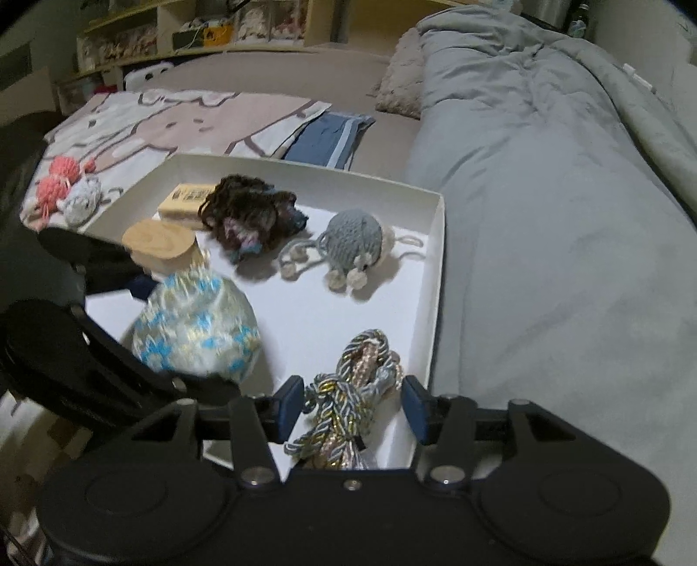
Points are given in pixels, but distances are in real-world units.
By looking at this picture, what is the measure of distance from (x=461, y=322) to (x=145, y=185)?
34.4 cm

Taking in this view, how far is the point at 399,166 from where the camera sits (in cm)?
46.8

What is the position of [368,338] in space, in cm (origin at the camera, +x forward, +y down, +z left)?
(19.0, 2.0, -0.8)

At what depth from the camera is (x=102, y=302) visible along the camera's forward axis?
232 mm

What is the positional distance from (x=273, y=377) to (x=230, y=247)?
0.121 meters

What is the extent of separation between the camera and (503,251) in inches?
7.81

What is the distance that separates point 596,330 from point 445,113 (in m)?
0.413

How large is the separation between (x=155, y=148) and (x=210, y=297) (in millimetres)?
411

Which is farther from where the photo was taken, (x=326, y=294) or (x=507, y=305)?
(x=326, y=294)

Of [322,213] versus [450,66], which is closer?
[322,213]

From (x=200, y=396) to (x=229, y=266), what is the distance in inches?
5.98

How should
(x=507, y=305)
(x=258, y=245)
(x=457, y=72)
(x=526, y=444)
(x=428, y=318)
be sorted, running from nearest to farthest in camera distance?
(x=526, y=444)
(x=507, y=305)
(x=428, y=318)
(x=258, y=245)
(x=457, y=72)

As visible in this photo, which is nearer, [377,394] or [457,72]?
[377,394]

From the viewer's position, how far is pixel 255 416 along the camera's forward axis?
0.082m

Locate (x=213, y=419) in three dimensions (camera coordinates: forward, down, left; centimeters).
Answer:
(8.5, 3.4, 4.2)

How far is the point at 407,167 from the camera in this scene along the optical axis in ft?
1.312

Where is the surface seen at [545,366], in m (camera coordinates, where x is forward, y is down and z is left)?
(0.126, 0.028, -0.085)

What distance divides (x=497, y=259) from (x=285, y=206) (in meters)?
0.181

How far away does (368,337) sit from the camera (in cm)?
19.0

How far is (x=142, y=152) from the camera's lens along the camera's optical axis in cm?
40.0

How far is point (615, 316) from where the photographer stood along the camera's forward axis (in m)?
0.120

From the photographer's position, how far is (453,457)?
6.1 cm

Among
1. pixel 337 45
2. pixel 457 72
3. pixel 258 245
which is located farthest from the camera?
pixel 337 45
